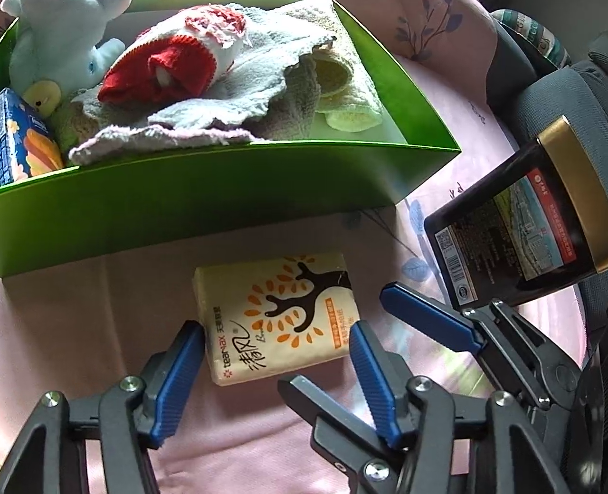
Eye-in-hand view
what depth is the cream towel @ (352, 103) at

15.7 centimetres

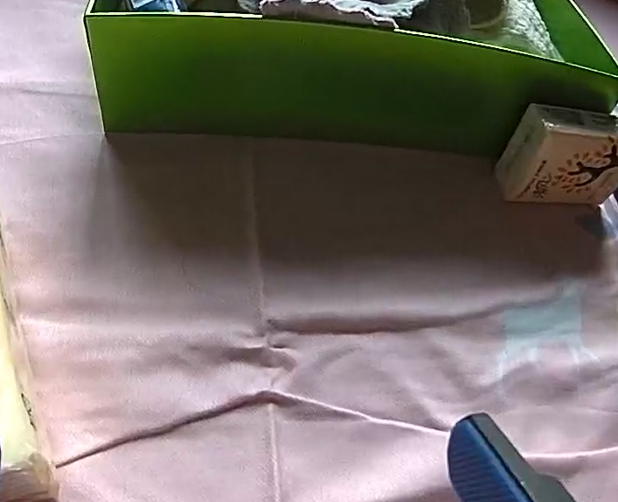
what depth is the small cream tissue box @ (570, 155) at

24.1 centimetres

